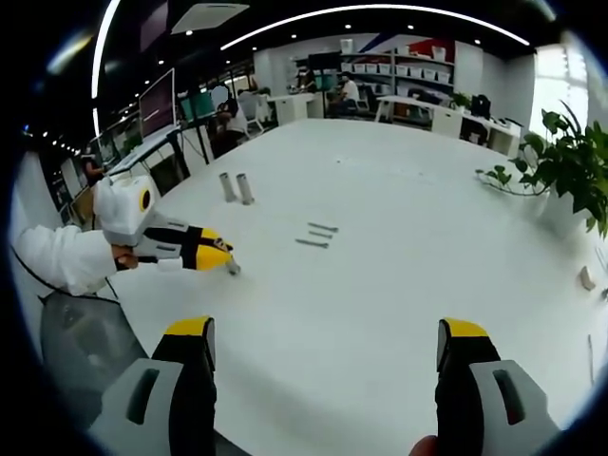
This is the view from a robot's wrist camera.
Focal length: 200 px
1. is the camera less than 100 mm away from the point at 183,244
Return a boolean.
false
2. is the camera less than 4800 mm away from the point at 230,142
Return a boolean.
true
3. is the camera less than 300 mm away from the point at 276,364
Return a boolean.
true
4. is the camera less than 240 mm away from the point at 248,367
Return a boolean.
true
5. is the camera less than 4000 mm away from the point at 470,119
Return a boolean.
true
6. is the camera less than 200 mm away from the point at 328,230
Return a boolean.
false
